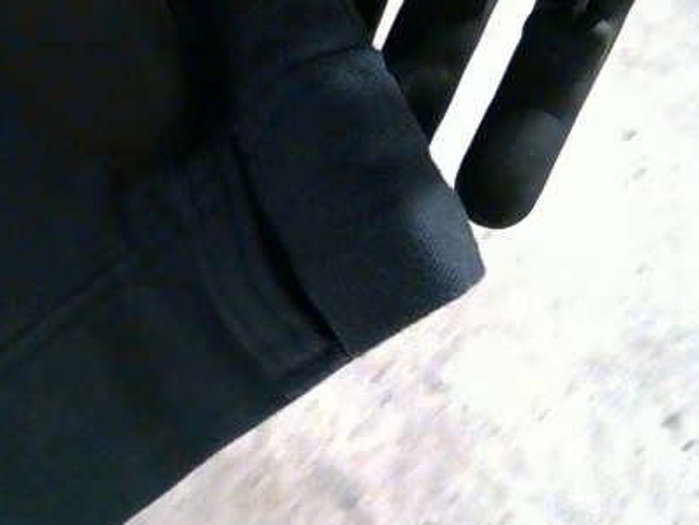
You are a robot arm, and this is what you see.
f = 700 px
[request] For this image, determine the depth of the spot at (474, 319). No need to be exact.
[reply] 63 centimeters
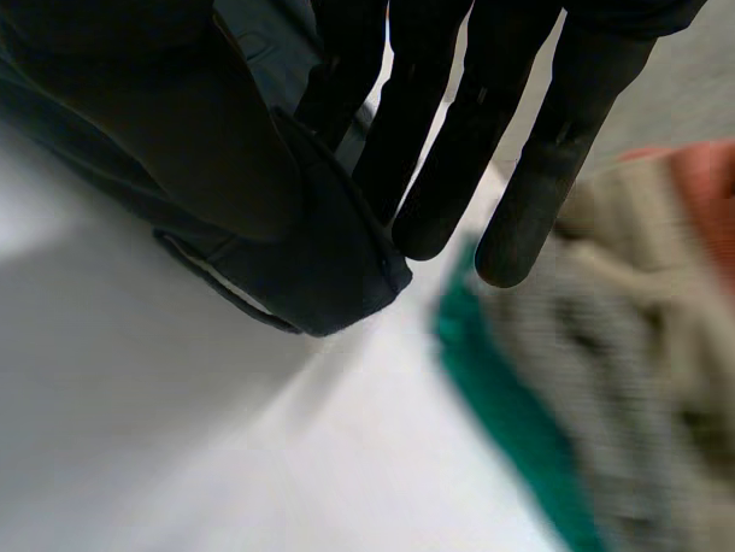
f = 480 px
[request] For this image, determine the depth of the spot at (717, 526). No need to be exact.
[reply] 23 centimeters
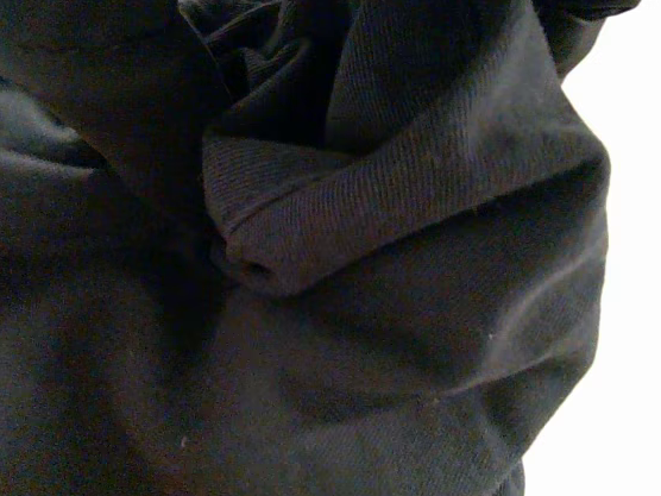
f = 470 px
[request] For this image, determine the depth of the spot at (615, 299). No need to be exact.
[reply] 54 centimeters
